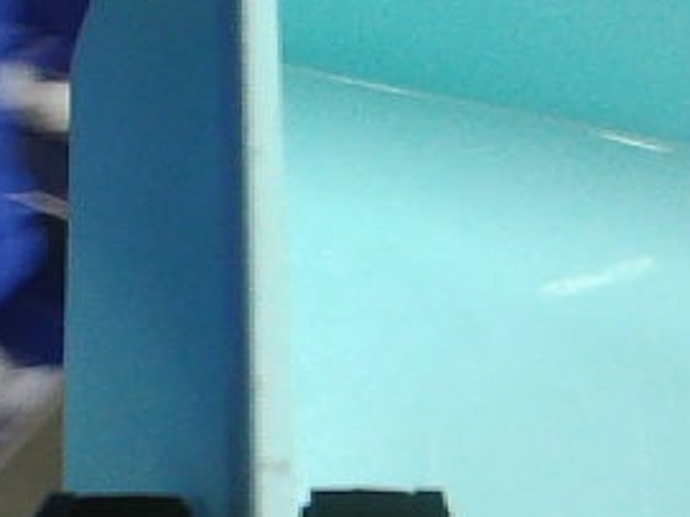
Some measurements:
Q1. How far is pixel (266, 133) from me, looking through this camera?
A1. 0.122 m

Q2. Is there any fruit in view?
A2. No, none is visible.

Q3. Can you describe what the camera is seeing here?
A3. A smooth, shiny turquoise surface fills the right side, bordered by a pale upright edge with a darker blue panel to its left. Two dark gripper tips show at the bottom, and the far left has a blurry patch of deep blue and white.

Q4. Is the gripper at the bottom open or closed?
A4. It is open, with a gap between its two dark tips.

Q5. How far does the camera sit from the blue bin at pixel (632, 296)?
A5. 0.259 m

